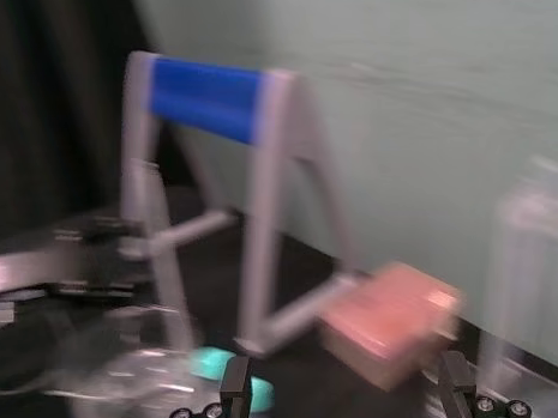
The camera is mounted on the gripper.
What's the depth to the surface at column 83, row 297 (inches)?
It's 18.2 inches away.
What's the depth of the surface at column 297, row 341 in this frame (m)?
Looks like 0.504 meters.
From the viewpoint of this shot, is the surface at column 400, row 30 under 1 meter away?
yes
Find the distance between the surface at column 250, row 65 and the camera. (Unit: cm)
Depth: 110.5 centimeters.
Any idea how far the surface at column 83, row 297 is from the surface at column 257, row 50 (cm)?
Best guess: 75.8 centimeters.
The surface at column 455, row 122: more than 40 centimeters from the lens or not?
yes
